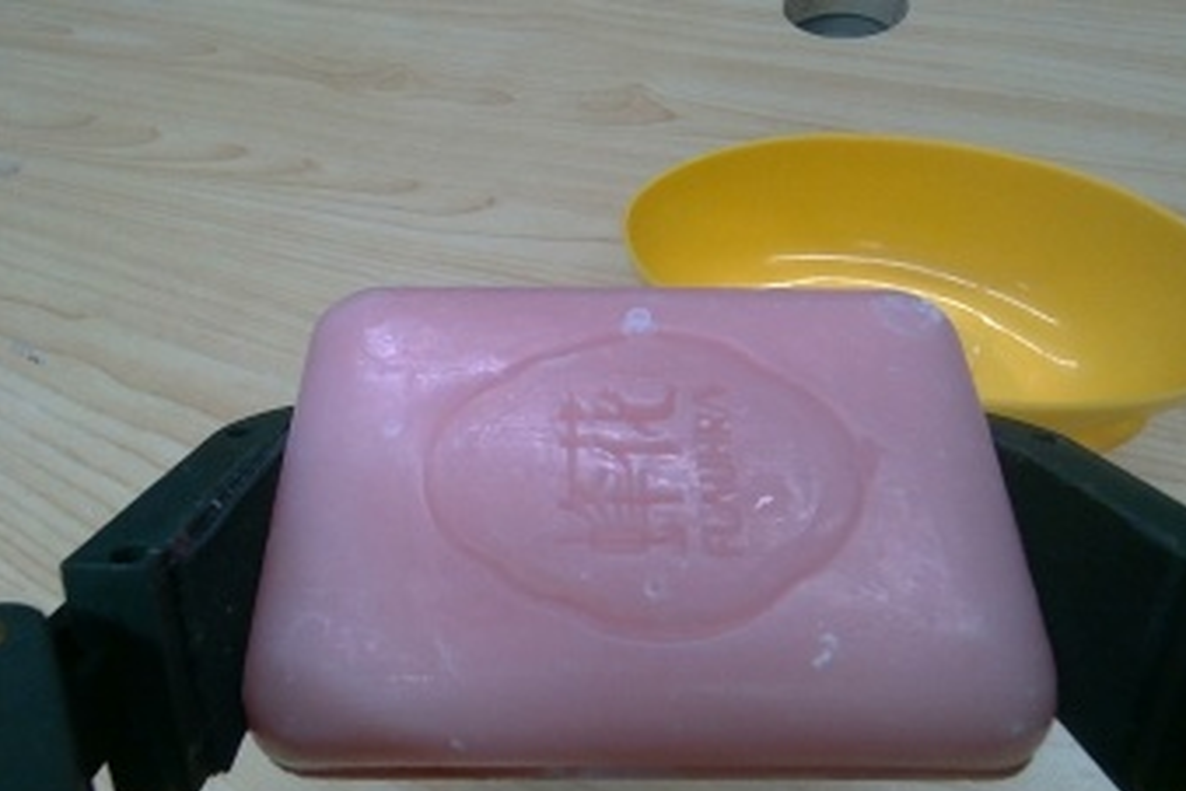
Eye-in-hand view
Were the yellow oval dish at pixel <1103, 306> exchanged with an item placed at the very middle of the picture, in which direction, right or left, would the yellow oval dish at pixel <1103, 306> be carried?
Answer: left
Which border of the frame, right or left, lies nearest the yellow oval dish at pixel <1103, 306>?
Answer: right
